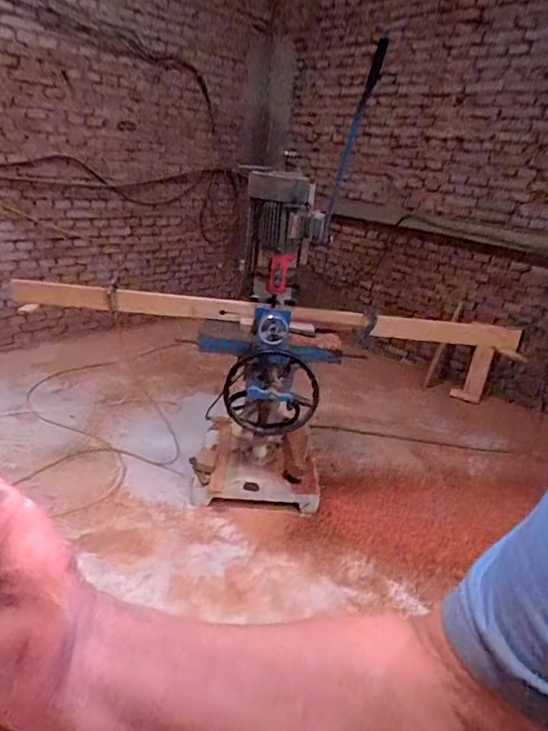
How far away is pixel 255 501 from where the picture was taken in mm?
1947

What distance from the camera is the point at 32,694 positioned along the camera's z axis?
17.4cm

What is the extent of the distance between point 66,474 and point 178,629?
7.018 ft

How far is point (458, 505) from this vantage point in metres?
2.117

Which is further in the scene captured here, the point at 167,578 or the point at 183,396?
the point at 183,396

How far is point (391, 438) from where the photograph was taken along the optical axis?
2.605m

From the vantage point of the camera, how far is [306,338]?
1.642 meters

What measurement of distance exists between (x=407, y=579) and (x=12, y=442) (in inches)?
72.10

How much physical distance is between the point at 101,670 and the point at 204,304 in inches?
66.26

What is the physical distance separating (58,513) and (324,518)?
105.4 cm

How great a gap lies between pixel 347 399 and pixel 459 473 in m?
0.796

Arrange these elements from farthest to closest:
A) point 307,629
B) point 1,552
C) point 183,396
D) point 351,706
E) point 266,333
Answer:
1. point 183,396
2. point 266,333
3. point 307,629
4. point 351,706
5. point 1,552

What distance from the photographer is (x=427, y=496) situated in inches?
84.77

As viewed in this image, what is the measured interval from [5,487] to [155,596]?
1496 mm

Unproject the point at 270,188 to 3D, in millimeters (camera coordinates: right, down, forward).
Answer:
(-11, -573, 1569)

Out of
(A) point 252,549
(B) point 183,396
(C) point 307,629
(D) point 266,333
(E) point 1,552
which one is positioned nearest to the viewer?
(E) point 1,552

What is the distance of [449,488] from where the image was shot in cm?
224.6

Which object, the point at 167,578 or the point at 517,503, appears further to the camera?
the point at 517,503

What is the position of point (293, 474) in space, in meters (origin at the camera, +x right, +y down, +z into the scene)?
(0.078, 0.438, 1.956)

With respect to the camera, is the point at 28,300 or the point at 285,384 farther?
the point at 28,300

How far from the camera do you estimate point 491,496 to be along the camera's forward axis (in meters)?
2.212

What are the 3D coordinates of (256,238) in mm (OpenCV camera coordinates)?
(-62, -457, 1745)

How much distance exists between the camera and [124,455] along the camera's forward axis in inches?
86.08
